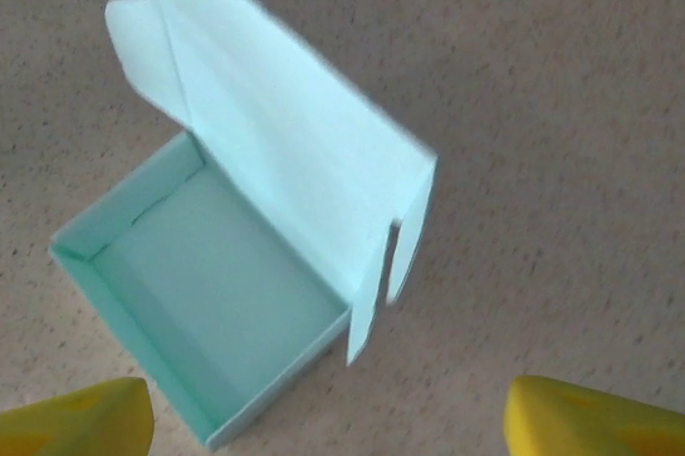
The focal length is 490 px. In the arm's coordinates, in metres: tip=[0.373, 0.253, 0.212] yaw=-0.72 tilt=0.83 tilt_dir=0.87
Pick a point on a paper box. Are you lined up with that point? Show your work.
Paper box: at (233, 256)
Where the gripper would land if it went straight down: (334, 406)
Error right in the image ~ -0.063 m
Error up in the image ~ 0.088 m
Image right, in the arm's axes = (cos(yaw), sin(yaw)) = (cos(-0.72), sin(-0.72)) = (0.752, -0.659)
Image up, in the arm's axes = (-sin(yaw), cos(yaw)) = (0.659, 0.752)
Move = error right * image right + error up * image up = -0.063 * (0.752, -0.659) + 0.088 * (0.659, 0.752) = (0.011, 0.108) m
New position = tip + move = (0.373, 0.253) + (0.011, 0.108) = (0.384, 0.361) m
Length of the move = sqrt(0.011**2 + 0.108**2) = 0.109 m
Lined up (within 0.02 m)? 0.109 >= 0.02, so no
